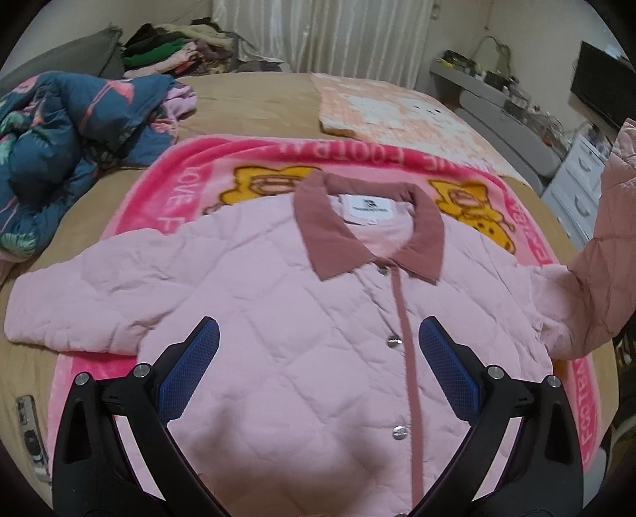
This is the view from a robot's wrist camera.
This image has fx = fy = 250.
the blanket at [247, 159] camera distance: 44.1 centimetres
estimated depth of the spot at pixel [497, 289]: 28.3 centimetres
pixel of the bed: [254, 100]
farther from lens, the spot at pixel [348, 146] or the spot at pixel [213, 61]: the spot at pixel [213, 61]
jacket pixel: [302, 318]
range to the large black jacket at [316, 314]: large black jacket not visible
